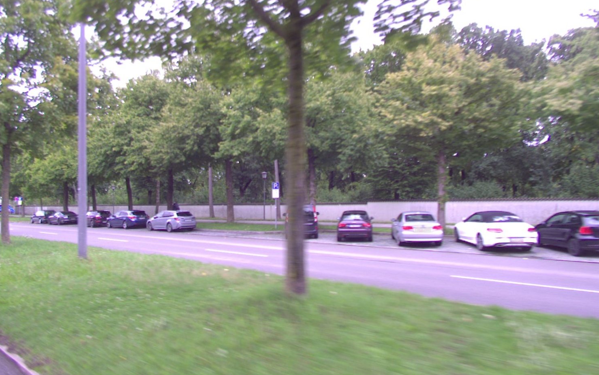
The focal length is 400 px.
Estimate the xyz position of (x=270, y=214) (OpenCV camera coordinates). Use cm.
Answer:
(-309, 271, 4228)

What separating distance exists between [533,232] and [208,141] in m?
19.7

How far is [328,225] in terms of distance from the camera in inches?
1206

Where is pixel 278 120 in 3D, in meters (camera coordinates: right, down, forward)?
(-1.17, -3.49, 21.98)

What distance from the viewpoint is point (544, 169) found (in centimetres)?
2894

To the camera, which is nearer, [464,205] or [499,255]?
[499,255]

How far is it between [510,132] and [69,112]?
1968cm

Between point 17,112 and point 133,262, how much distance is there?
681 cm

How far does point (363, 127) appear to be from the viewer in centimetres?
2159

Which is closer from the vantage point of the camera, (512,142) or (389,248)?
(389,248)

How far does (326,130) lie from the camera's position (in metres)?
24.1

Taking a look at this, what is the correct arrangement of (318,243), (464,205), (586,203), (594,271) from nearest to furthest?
(594,271)
(318,243)
(586,203)
(464,205)

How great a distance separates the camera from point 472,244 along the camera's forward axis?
16.2 meters

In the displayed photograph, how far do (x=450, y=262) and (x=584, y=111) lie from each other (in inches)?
303

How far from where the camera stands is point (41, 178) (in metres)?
38.7

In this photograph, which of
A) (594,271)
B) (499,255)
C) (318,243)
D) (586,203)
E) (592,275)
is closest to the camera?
(592,275)

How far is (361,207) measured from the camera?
3552cm

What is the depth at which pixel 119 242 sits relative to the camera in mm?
19846

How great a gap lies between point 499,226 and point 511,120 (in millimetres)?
6812

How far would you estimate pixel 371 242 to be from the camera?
1852cm

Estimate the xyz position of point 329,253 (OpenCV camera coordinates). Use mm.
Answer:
(1072, 2332, 14614)

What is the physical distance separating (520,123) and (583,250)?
9788 mm

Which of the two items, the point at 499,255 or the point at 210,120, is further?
the point at 210,120
